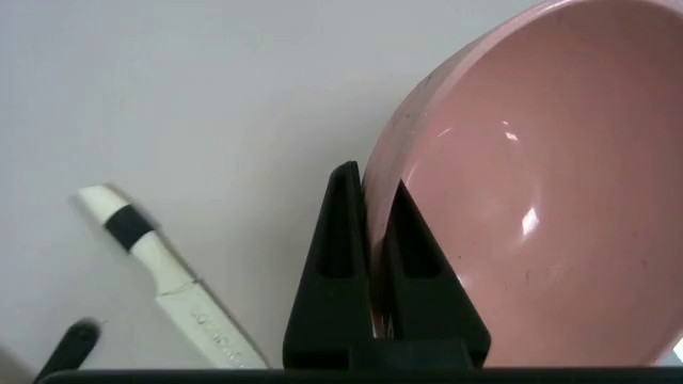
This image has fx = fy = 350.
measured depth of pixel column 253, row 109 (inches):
12.4
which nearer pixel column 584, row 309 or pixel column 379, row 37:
pixel column 584, row 309
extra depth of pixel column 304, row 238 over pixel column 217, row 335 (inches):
1.7
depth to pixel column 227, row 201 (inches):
11.2
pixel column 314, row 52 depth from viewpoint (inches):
13.8
